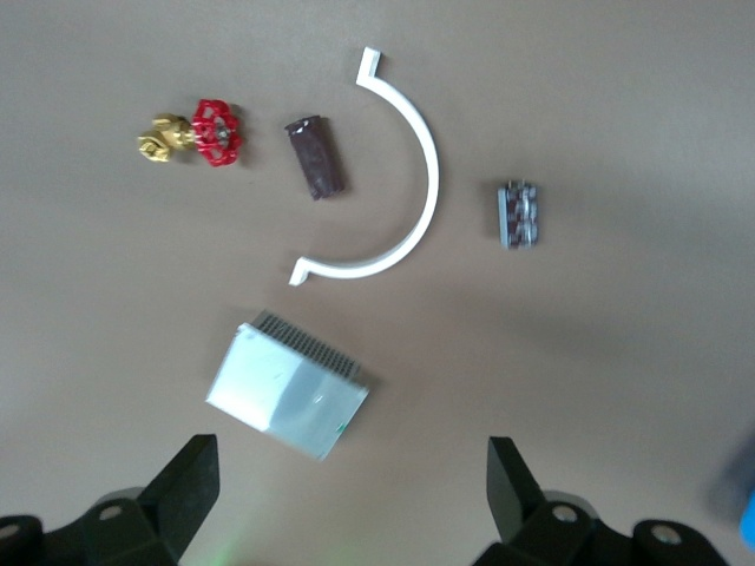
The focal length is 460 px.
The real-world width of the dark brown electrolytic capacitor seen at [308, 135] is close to 2.8cm.
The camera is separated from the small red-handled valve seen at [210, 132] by 33.9cm.
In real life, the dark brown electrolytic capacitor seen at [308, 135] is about 6.0cm long.
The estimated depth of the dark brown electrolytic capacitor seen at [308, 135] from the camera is 35.0cm.
